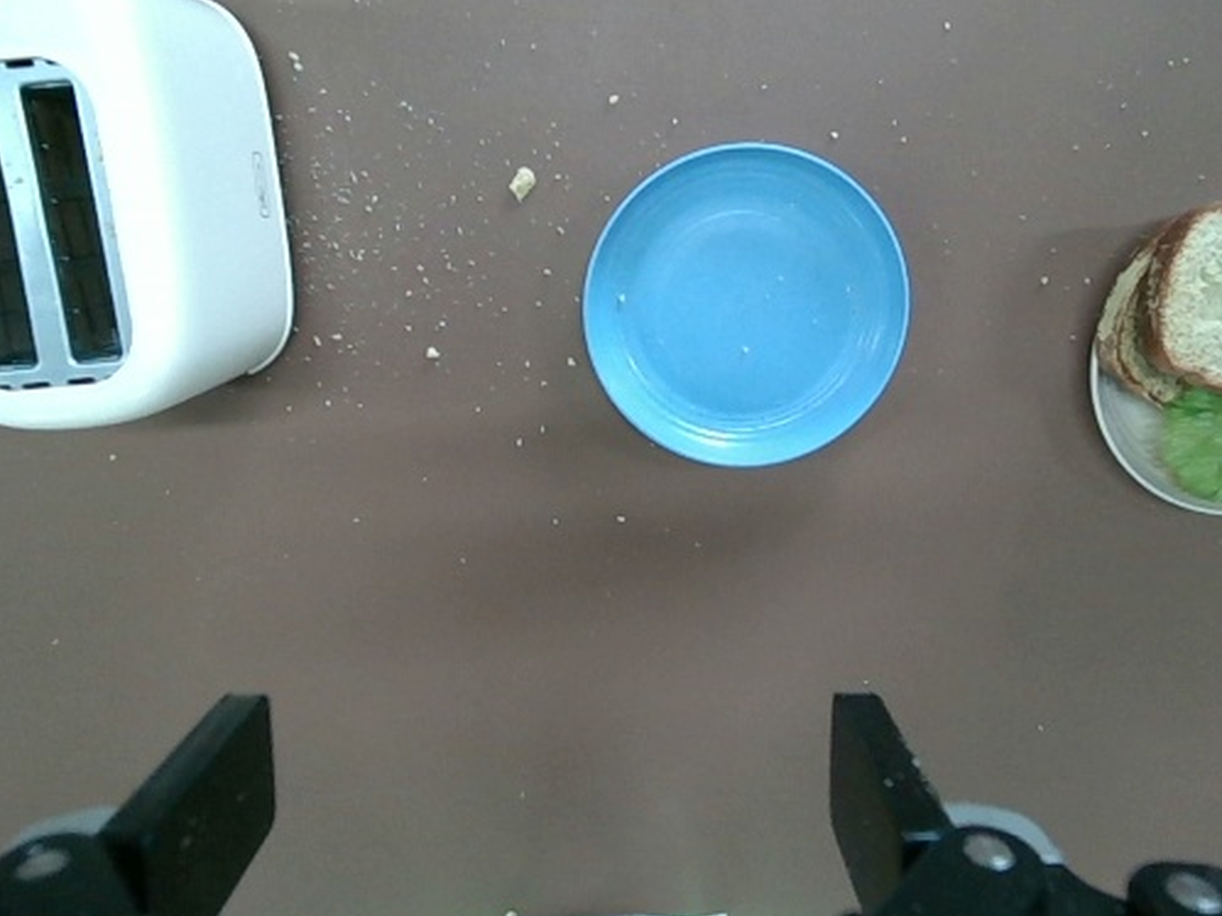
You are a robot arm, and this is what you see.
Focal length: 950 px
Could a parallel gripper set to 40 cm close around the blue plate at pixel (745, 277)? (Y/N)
Y
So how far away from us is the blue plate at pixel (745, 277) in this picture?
~59.1 cm
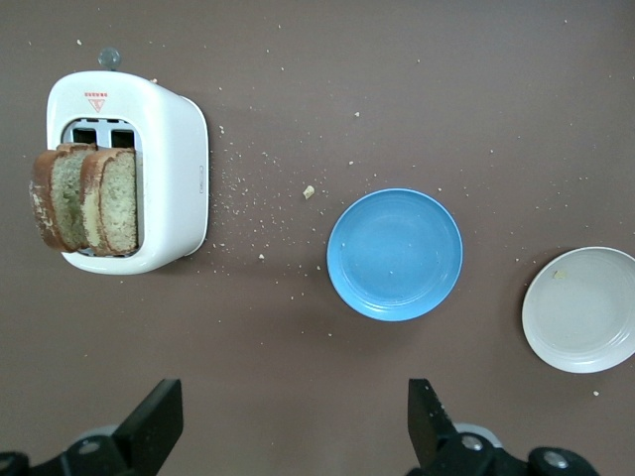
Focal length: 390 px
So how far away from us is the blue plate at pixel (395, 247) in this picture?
~57.8 cm
